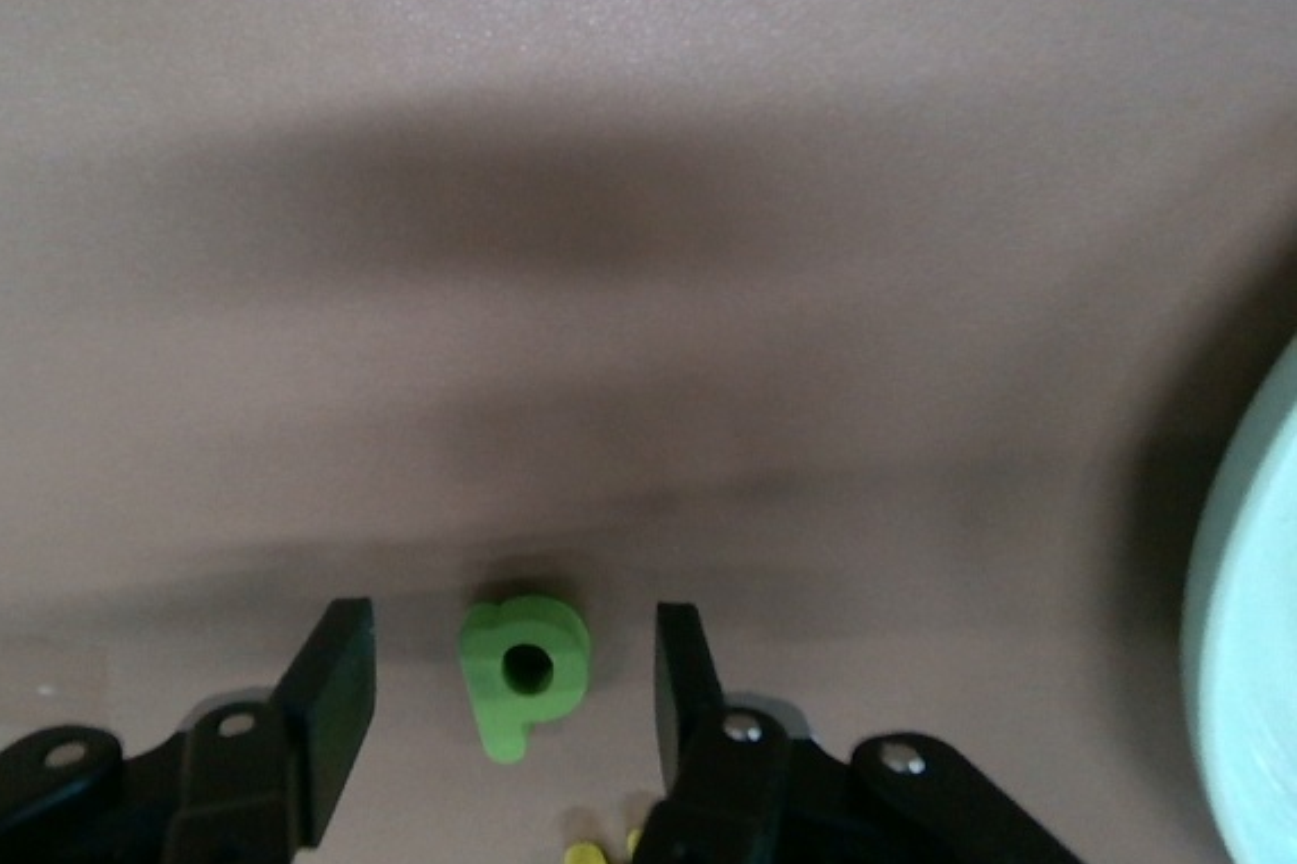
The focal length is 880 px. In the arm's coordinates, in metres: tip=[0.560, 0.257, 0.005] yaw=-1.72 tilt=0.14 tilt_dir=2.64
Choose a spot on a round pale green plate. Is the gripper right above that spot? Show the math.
Round pale green plate: pixel (1239, 636)
Going straight down, the gripper lands at: (521, 639)
Gap right in the picture ≈ 0.126 m
Gap up in the picture ≈ 0.009 m
Picture right, in the arm's axes = (cos(yaw), sin(yaw)) = (cos(-1.72), sin(-1.72)) = (-0.149, -0.989)
Picture up, in the arm's axes = (-sin(yaw), cos(yaw)) = (0.989, -0.149)
Move = gap right × picture right + gap up × picture up = 0.126 × (-0.149, -0.989) + 0.009 × (0.989, -0.149) = (-0.010, -0.126) m
Target = tip + move = (0.560, 0.257) + (-0.010, -0.126) = (0.550, 0.131) m
Distance to move = √((-0.010)² + (-0.126)²) = 0.126 m
Lined up (within 0.02 m)? 0.126 ≥ 0.02, so no
